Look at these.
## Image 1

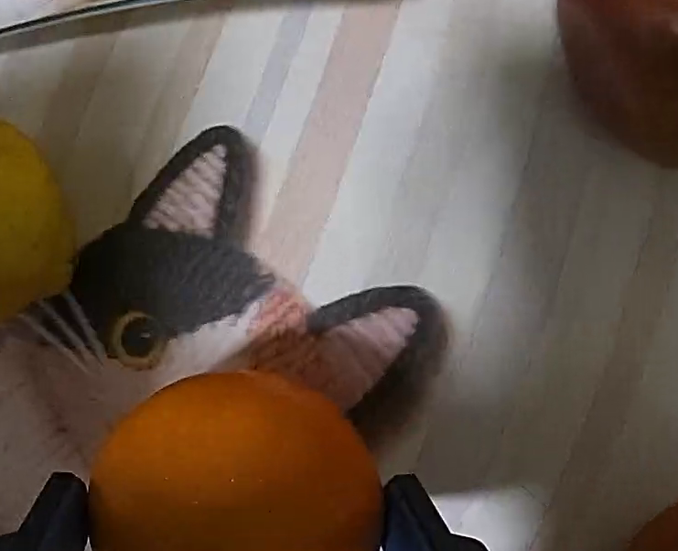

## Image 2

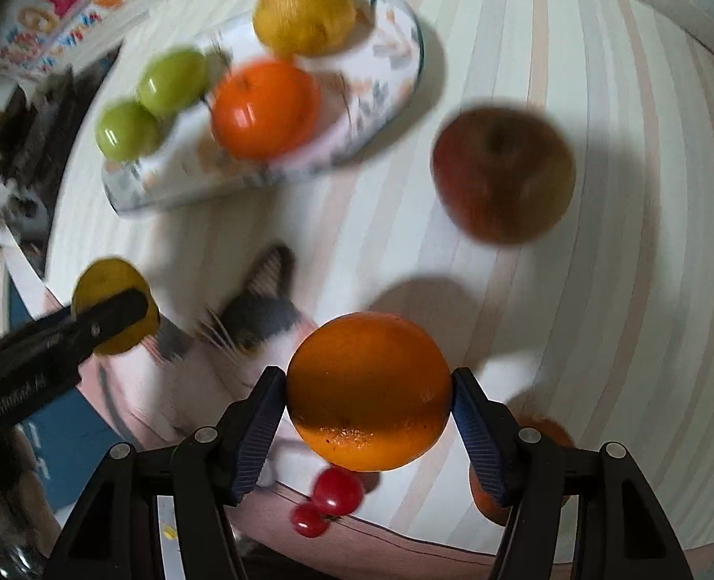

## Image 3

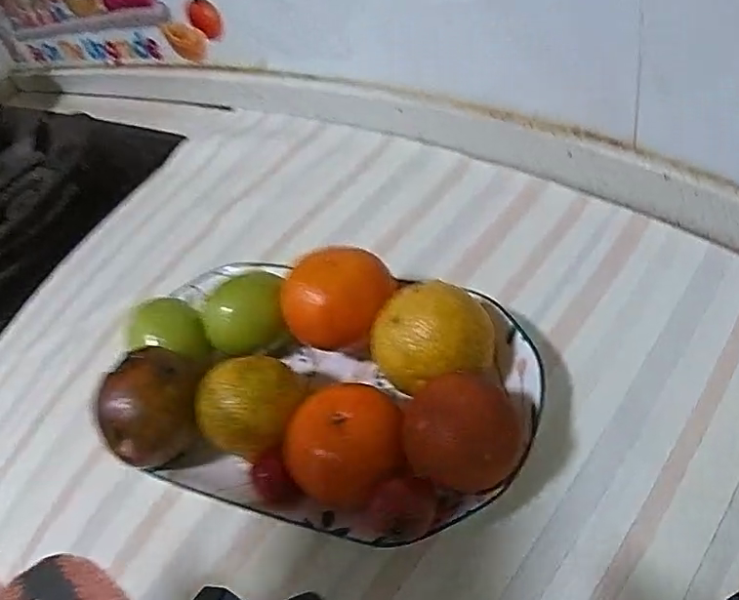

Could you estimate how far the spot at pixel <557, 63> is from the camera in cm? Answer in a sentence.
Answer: It's about 36.4 centimeters away.
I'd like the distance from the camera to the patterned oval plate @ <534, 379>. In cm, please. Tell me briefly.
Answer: 29.4 centimeters from the camera.
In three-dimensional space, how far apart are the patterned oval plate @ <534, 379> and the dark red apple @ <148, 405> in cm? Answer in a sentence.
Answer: I get 20.0 centimeters.
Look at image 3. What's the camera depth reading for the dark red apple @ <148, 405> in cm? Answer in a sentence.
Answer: It's about 29.9 centimeters away.
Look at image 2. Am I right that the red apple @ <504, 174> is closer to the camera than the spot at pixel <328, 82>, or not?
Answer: yes
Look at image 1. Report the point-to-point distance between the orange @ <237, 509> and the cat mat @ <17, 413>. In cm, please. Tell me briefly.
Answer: About 9.9 centimeters, straight-line.
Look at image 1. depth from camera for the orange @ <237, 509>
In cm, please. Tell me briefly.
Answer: About 9.0 centimeters.
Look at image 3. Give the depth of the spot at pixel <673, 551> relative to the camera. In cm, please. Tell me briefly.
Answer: 24.2 centimeters from the camera.
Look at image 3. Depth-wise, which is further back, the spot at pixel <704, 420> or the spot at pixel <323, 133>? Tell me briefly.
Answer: Farther: the spot at pixel <323, 133>
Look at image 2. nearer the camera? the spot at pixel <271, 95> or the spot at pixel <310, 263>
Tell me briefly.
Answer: The spot at pixel <271, 95>, it seems.
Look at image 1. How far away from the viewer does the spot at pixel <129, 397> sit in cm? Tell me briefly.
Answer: Estimated at 14.5 centimeters.
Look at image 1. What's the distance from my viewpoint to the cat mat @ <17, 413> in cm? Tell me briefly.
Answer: Roughly 14.8 centimeters.
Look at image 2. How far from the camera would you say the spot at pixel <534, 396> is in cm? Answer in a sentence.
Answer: It's roughly 13.7 centimeters from the lens.
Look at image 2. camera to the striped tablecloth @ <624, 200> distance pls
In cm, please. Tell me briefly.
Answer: Looks like 12.2 centimeters.
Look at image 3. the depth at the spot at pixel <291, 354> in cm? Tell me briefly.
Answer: Approximately 37.1 centimeters.
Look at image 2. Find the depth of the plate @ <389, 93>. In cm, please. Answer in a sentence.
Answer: Its depth is about 14.0 centimeters.
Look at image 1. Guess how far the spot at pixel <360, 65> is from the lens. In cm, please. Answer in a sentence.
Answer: It's roughly 14.7 centimeters from the lens.
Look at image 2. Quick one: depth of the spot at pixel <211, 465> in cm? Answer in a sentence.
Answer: It's about 6.4 centimeters away.
